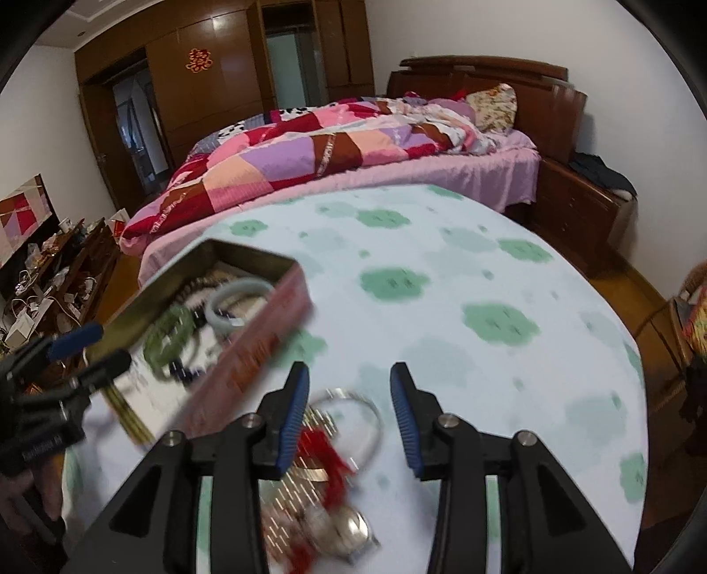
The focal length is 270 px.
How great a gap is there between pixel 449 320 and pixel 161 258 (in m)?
0.87

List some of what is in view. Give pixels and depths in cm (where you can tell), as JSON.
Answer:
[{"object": "cluttered low cabinet", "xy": [53, 273]}, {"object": "tin", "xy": [248, 353], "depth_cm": 18.6}]

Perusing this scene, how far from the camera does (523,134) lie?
107.9 centimetres

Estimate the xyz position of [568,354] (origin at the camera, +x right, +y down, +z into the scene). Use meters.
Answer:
(0.185, 0.044, 0.166)

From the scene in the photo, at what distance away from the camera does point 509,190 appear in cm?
108.3

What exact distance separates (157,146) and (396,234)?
16.825 ft

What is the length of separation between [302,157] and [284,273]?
0.74m

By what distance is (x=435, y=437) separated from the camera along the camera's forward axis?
72mm

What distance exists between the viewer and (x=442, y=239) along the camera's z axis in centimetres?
29.1

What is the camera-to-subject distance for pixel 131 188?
100.17 inches

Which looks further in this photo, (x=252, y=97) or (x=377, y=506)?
(x=252, y=97)

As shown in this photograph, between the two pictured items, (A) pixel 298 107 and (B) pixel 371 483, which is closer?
(B) pixel 371 483

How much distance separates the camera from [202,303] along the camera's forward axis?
256mm

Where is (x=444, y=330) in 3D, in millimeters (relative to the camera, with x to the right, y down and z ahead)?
(81, 24, 210)

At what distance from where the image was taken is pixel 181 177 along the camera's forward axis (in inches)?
40.70

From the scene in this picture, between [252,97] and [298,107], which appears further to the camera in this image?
[298,107]

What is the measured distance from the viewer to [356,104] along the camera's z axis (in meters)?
1.15

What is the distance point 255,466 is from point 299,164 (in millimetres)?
926
